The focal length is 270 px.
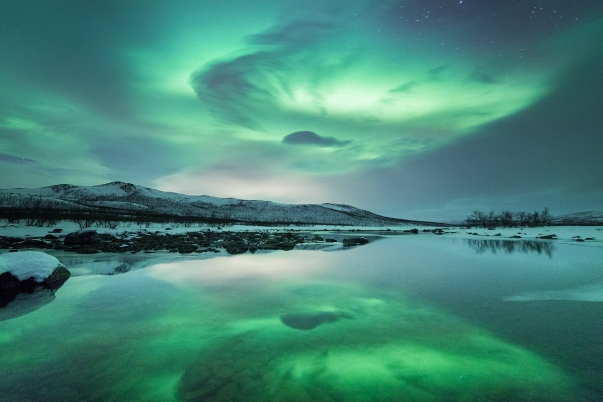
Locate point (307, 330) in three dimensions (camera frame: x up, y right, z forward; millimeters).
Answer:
(-2514, 118, 5206)

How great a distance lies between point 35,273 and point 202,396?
27.5 feet

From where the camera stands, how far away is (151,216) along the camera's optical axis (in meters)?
71.4

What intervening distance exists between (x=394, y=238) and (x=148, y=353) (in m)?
36.2

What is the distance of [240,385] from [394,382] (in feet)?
6.53

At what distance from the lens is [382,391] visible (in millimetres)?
3328

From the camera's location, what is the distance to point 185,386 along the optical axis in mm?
3382

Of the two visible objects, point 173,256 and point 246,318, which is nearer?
point 246,318

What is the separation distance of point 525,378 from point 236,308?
5.35 meters

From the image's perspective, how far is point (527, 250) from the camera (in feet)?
62.5

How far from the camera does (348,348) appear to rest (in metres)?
4.47

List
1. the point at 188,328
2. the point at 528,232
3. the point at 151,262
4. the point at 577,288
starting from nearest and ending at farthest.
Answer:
the point at 188,328 → the point at 577,288 → the point at 151,262 → the point at 528,232

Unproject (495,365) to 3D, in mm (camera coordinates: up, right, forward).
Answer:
(-2373, 2788, 3862)

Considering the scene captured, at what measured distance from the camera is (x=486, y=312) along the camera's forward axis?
19.7 feet

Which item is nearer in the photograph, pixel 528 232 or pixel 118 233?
pixel 118 233

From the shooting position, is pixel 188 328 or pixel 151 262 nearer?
pixel 188 328

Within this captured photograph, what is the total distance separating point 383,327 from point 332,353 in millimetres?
1517

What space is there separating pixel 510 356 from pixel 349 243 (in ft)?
68.2

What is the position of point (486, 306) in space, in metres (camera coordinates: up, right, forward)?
(-2.55, 4.44, 6.48)

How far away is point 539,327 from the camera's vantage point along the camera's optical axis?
508 centimetres

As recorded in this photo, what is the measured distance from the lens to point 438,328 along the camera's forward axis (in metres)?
5.19

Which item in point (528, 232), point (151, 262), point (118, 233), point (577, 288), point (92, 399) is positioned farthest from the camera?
point (528, 232)

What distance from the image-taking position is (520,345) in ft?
14.4
